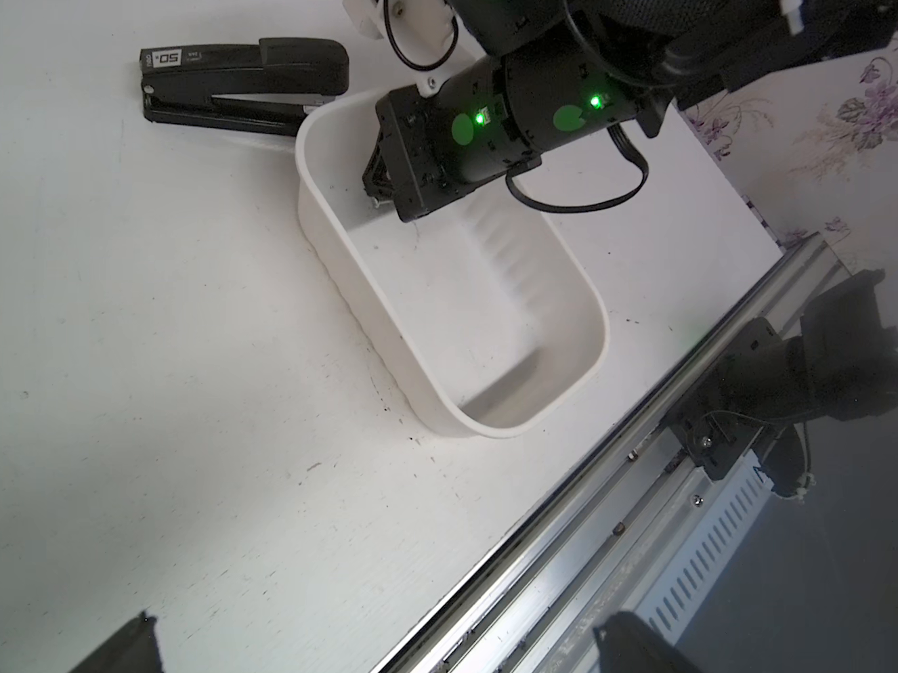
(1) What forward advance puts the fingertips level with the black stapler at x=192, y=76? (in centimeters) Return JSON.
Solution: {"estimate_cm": 31.1}
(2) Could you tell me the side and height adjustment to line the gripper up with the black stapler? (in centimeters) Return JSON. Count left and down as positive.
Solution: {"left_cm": 13.6, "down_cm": -12.0}
